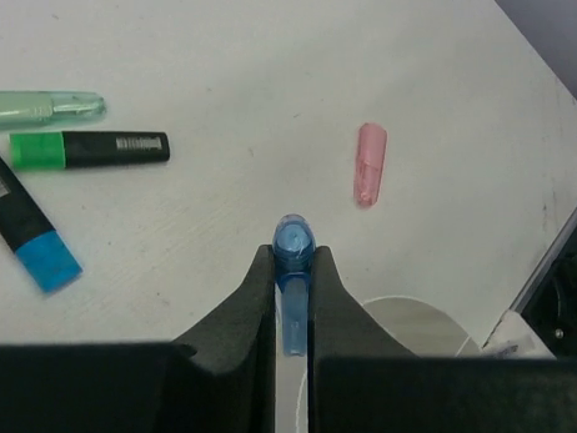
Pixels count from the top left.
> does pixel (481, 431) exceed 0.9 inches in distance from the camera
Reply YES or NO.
YES
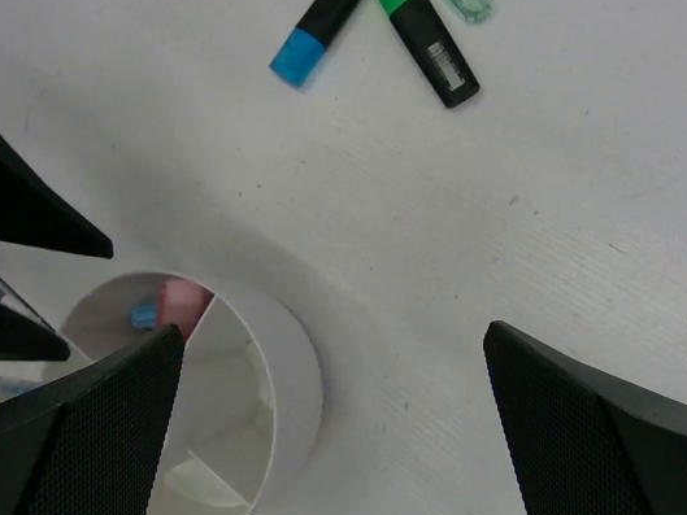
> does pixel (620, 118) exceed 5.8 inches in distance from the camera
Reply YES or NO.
YES
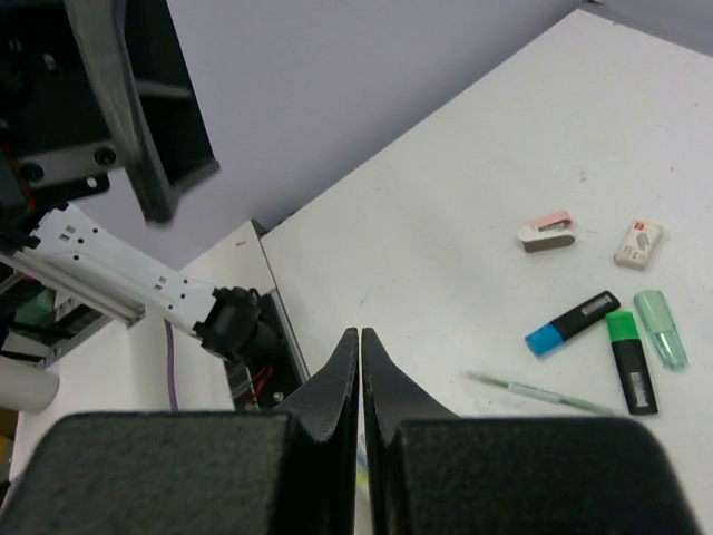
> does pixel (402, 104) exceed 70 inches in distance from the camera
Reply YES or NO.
NO
